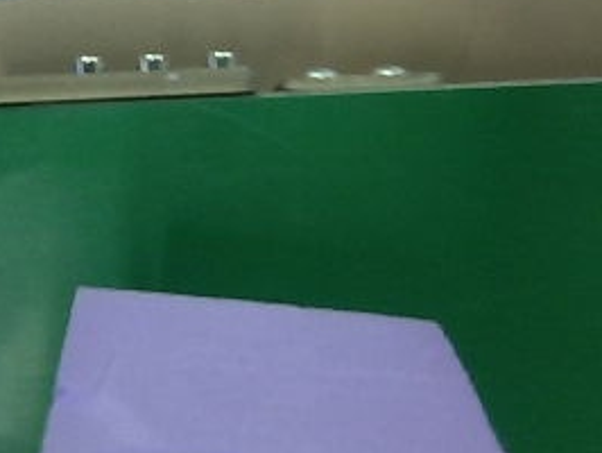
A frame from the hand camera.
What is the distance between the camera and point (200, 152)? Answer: About 21.5 cm.
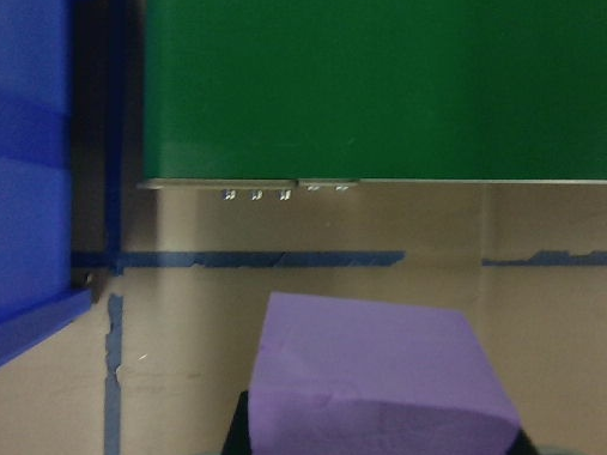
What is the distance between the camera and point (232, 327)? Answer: About 35.5 cm.
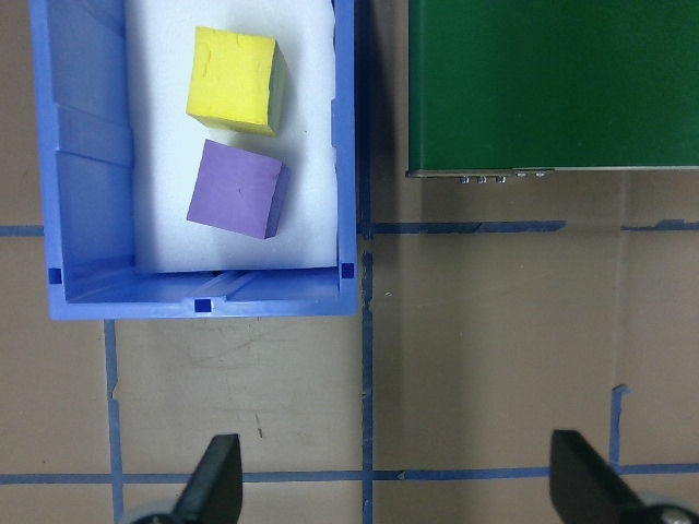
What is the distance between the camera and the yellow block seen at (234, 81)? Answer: About 36.2 cm.
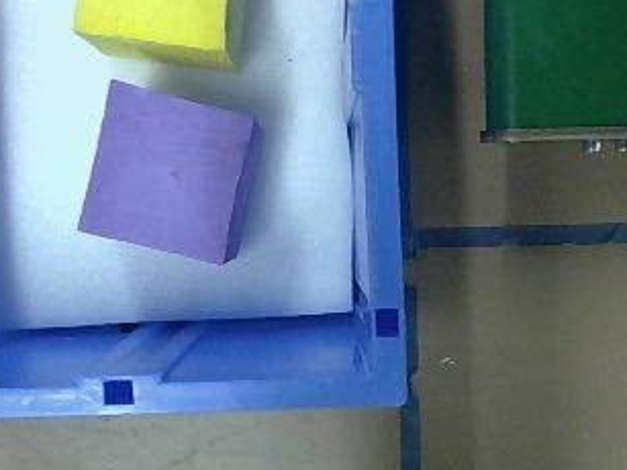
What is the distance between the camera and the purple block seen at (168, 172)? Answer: About 37.4 cm.
